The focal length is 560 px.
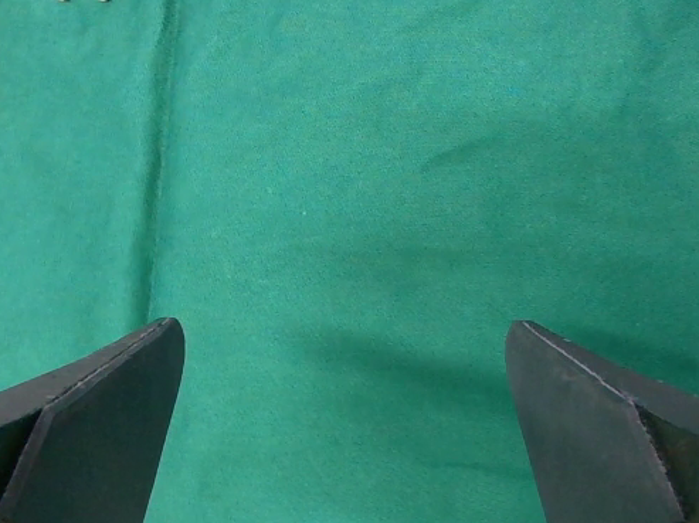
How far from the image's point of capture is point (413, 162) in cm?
20.5

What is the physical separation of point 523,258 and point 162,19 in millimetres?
177

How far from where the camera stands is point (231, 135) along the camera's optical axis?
22.6cm

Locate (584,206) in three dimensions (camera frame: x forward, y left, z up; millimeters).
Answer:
(189, -80, 19)

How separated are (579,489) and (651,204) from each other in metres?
0.12

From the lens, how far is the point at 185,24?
230mm

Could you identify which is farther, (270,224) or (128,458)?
(270,224)

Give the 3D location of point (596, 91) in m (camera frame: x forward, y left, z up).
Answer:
(0.187, -0.083, 0.057)

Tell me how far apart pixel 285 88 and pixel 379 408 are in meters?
0.13

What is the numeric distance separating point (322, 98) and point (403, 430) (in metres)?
0.13

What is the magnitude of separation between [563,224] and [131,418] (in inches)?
5.83

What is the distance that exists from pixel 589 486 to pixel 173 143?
19.9 centimetres

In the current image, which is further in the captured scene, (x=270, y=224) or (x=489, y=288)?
(x=270, y=224)

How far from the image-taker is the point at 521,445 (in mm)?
198

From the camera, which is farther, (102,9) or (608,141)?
(102,9)

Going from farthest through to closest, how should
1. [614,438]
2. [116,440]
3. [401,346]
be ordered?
[401,346] > [116,440] > [614,438]

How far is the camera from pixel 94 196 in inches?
9.65

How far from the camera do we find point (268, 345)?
0.23m

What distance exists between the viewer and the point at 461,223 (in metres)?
0.20

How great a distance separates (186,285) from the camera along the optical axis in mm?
234

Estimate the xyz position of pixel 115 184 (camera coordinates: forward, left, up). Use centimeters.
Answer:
(24.2, 10.2, 3.3)

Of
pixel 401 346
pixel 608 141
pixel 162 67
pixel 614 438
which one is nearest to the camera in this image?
pixel 614 438

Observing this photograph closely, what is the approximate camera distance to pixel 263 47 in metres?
0.22
